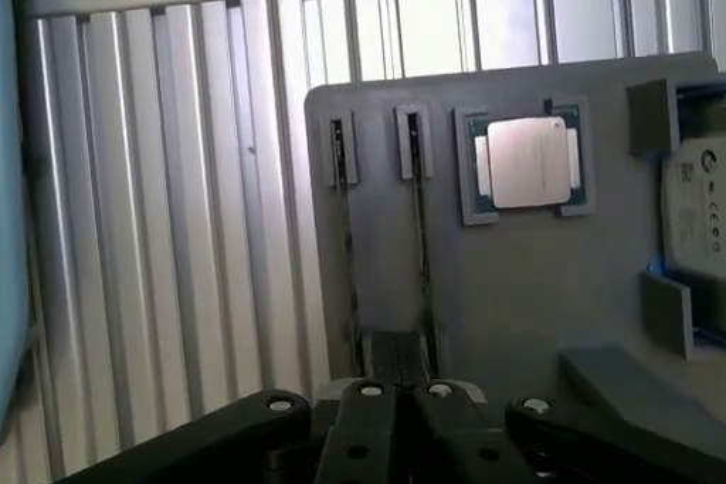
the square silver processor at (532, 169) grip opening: 5 cm
